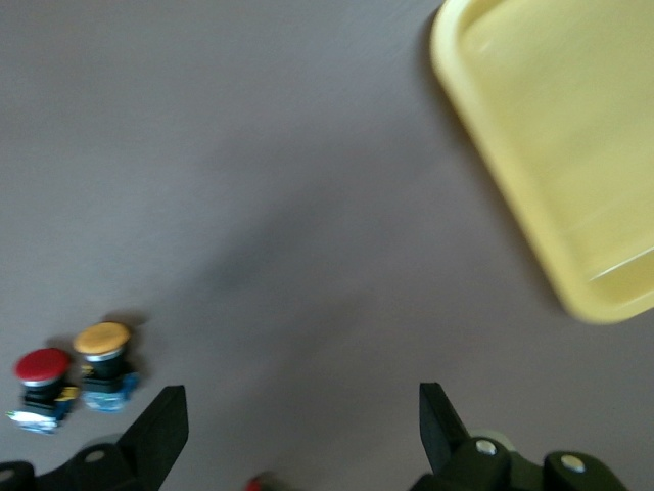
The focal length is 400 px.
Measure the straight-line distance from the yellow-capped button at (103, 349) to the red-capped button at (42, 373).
2.7 inches.
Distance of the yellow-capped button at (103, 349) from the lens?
13.1 inches.
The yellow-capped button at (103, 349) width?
1.1 inches.
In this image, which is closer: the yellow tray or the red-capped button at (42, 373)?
The yellow tray.
